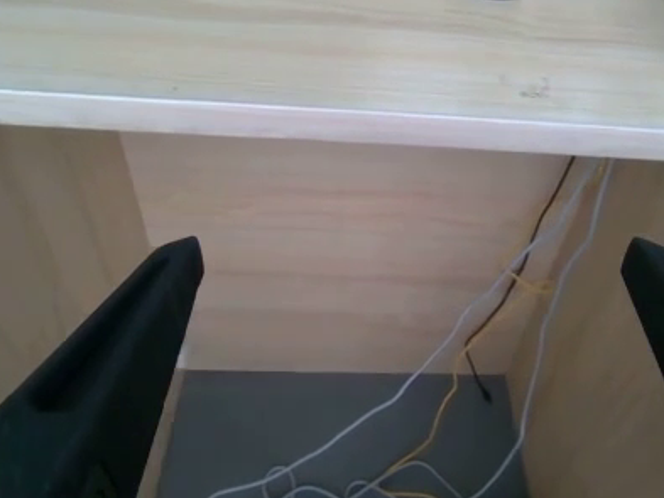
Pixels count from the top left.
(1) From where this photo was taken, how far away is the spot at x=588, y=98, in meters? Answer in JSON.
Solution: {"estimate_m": 0.302}
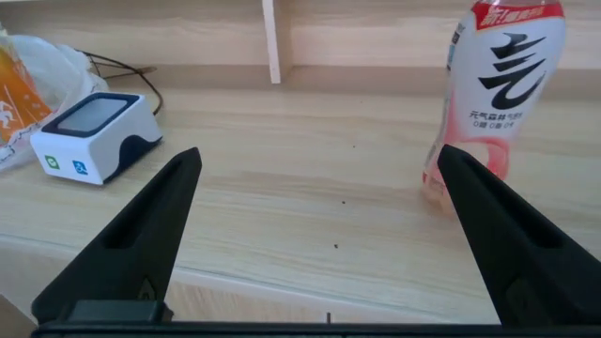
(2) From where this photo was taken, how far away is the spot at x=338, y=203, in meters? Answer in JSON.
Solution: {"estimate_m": 0.320}
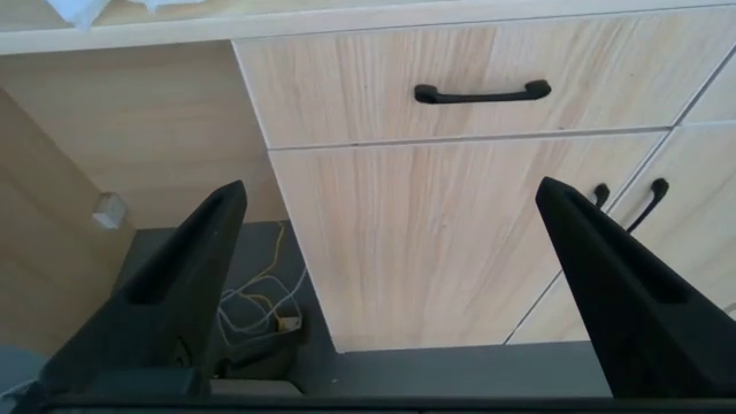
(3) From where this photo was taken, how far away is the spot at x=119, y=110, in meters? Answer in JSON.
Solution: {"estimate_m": 0.956}
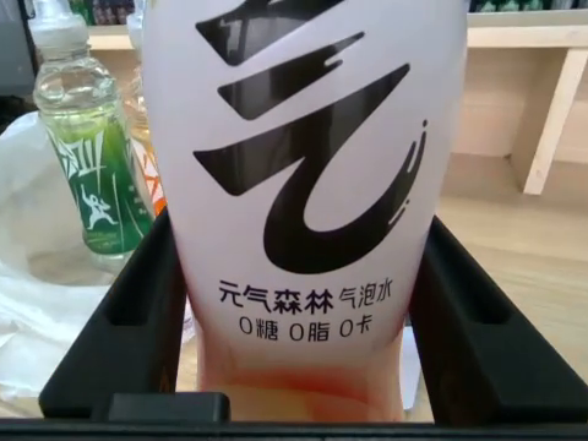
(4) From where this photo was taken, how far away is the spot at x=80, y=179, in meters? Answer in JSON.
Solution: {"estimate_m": 0.337}
